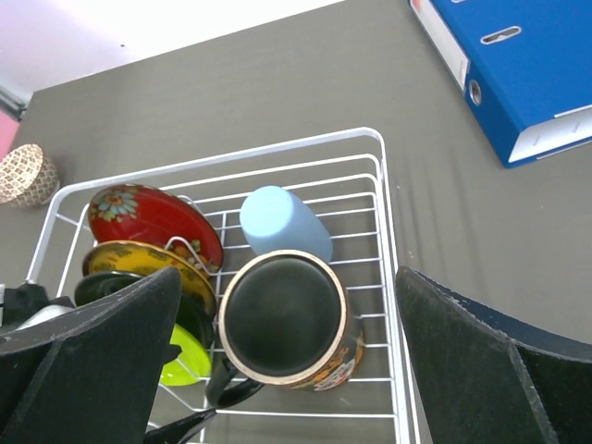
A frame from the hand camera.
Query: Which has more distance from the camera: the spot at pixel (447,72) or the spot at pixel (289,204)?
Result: the spot at pixel (447,72)
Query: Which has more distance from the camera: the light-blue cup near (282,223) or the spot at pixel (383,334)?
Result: the spot at pixel (383,334)
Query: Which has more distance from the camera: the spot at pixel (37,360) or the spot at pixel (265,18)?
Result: the spot at pixel (265,18)
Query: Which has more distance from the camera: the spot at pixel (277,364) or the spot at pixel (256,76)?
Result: the spot at pixel (256,76)
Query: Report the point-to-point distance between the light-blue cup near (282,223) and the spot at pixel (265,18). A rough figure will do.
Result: Best guess: 19in.
